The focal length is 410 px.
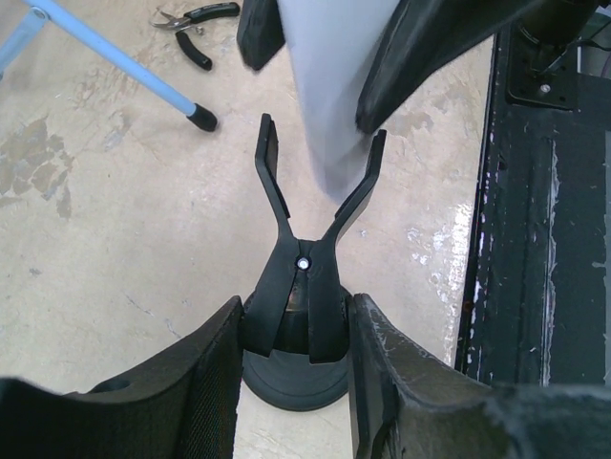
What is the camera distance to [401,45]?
0.316 ft

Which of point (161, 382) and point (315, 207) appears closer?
point (161, 382)

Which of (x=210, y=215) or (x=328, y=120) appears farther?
(x=210, y=215)

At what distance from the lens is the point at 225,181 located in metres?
0.39

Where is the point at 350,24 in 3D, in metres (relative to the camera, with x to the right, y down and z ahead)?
(0.011, -0.047, 0.094)

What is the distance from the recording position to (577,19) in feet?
1.26

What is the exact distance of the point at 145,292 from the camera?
1.173 feet

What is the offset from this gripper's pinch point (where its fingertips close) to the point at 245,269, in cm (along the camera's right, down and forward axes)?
(-5.1, 0.8, 21.4)

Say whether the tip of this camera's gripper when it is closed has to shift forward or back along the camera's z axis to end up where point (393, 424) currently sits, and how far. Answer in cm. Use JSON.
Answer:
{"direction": "back", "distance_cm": 7.1}

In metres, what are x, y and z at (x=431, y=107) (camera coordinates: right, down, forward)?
(0.130, -0.125, 0.417)

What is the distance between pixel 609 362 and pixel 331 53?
36.0 cm

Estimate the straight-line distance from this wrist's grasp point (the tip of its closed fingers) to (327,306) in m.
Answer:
0.03

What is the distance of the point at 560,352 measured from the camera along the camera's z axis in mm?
323

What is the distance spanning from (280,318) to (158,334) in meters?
0.26

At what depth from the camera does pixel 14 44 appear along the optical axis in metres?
0.33

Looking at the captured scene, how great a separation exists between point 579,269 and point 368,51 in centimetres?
34.1

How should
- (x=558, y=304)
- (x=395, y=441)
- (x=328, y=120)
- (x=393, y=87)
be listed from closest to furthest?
(x=395, y=441)
(x=393, y=87)
(x=328, y=120)
(x=558, y=304)

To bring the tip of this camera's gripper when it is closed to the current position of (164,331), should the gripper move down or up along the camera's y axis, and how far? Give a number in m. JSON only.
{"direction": "down", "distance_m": 0.058}

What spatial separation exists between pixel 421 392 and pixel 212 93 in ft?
1.35

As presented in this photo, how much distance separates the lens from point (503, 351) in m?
0.33

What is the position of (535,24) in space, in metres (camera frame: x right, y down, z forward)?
(0.235, -0.210, 0.408)

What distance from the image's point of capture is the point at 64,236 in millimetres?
376

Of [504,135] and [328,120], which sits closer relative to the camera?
[328,120]

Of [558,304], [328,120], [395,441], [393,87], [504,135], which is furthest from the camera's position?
[504,135]

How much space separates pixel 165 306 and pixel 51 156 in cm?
19.3

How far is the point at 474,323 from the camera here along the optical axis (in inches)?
13.35
